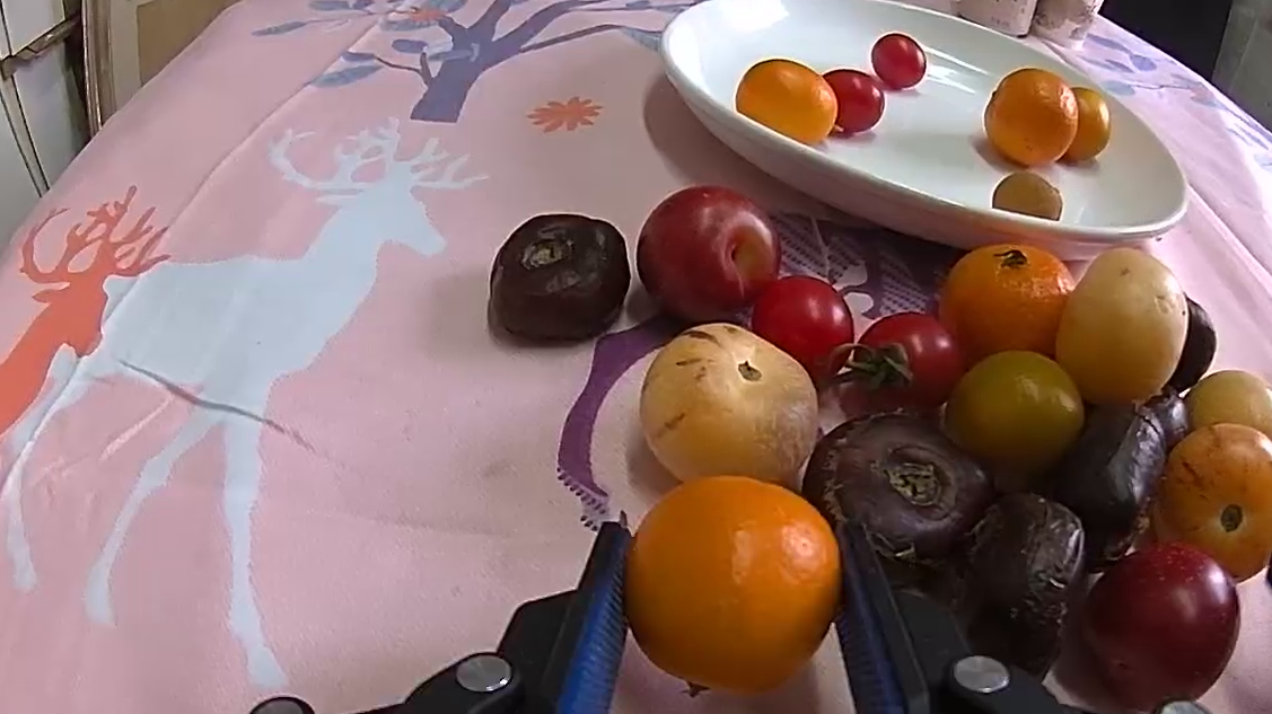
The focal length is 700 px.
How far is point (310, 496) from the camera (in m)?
0.145
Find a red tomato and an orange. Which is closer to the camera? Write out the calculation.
Red tomato: at (798, 315), depth ≈ 18.1 cm
Orange: at (729, 564), depth ≈ 9.9 cm
Compare the depths: 9.9 < 18.1
Closer: orange
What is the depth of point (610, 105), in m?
0.299
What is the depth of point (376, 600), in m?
0.131
